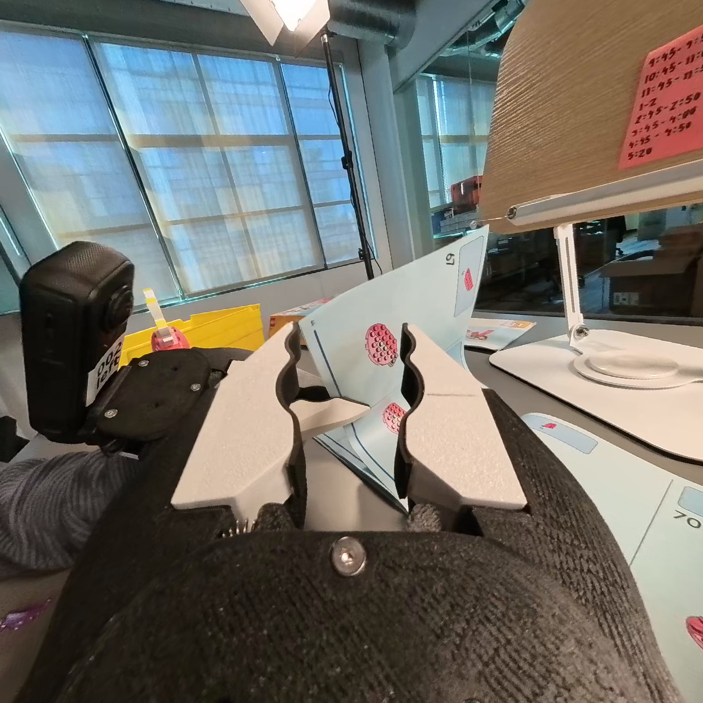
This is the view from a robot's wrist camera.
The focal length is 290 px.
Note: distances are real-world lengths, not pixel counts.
For the log: distance between pixel x=547, y=401 and pixel x=350, y=259? Tell me briefly. Looks like 355.5 centimeters.
Answer this for the image: pixel x=266, y=288 closer to the camera than pixel x=547, y=401? No.
which of pixel x=350, y=259 and pixel x=560, y=574 does the camera see from farther away
Tell me briefly. pixel x=350, y=259
Give me the depth of pixel x=441, y=90. Tell me briefly. Close to 390.1 centimeters.
dist pixel x=266, y=288 to pixel x=283, y=535? Tell me briefly. Looks like 323.0 centimeters.
What's the camera's distance to pixel x=283, y=535? Answer in a sentence. The depth is 5.3 centimeters.
how far pixel x=560, y=574 from pixel x=441, y=90
Answer in a sentence. My estimate is 532.5 centimeters.
